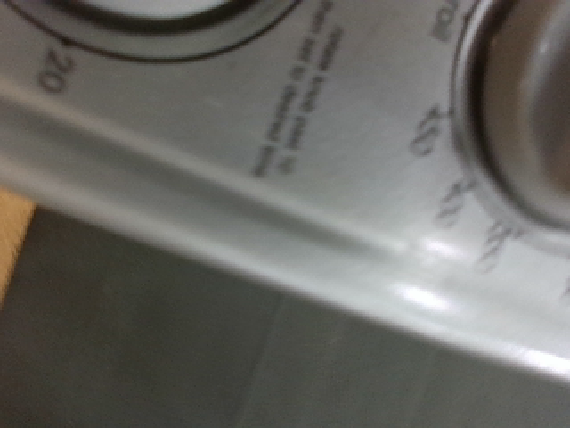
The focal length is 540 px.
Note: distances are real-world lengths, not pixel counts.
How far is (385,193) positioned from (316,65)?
1.7cm

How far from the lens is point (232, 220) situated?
62 mm

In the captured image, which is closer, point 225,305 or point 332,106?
point 332,106

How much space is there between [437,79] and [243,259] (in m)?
0.03

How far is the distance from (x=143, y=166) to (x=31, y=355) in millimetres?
410

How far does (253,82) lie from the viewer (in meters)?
0.06

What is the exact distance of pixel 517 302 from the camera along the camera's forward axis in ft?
0.24

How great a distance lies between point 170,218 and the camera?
6.1cm

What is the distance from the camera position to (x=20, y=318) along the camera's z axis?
1.342ft

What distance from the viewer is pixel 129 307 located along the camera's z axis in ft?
1.35

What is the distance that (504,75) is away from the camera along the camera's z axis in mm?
64

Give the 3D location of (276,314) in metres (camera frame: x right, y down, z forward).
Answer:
(-0.013, 0.078, 0.414)

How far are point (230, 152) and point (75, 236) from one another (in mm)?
381

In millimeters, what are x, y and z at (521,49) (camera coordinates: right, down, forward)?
(26, -19, 63)

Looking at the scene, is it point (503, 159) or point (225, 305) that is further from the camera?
point (225, 305)

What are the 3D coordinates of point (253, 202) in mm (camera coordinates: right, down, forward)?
(-5, -1, 63)

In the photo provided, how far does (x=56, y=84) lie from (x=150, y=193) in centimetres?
1.5

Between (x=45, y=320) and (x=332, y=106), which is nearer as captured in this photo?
(x=332, y=106)

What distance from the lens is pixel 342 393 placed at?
0.42 meters

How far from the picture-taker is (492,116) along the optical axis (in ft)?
0.22
